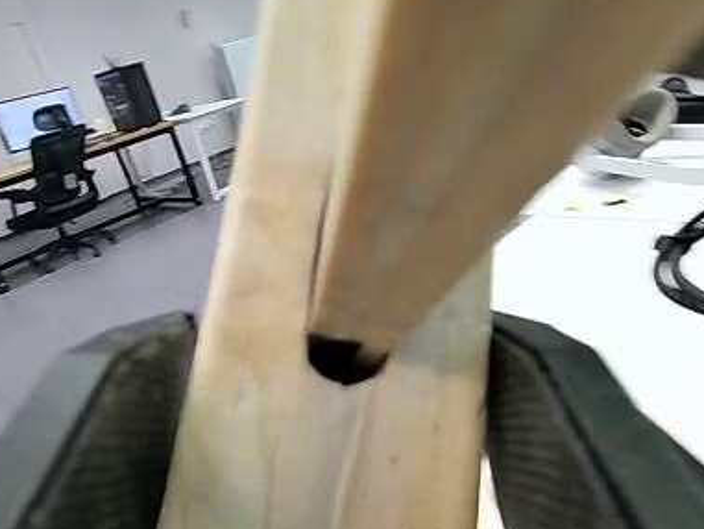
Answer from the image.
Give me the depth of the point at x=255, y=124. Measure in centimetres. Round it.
8 cm

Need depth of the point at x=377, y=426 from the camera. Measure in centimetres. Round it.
7 cm

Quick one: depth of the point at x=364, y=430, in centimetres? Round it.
7 cm

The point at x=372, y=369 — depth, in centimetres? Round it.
8 cm

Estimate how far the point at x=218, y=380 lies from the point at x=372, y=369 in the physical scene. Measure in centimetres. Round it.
2 cm

